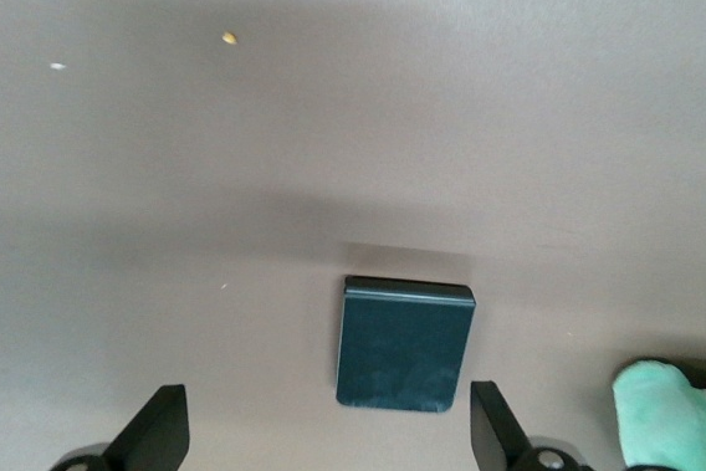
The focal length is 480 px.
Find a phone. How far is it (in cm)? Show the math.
Pixel: (407, 344)
Opposite edges: (339, 340), (464, 350)
Apparent size = sqrt((464 - 339)^2 + (350 - 340)^2) = 125 px
True size ≈ 7.1 cm
Depth = focal length * true size / apparent size = 480 * 7.1 / 125 = 27.3 cm
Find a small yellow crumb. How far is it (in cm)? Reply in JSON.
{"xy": [230, 39], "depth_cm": 21.7}
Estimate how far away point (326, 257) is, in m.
0.26
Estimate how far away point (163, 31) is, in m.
0.22
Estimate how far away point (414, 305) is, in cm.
26.0
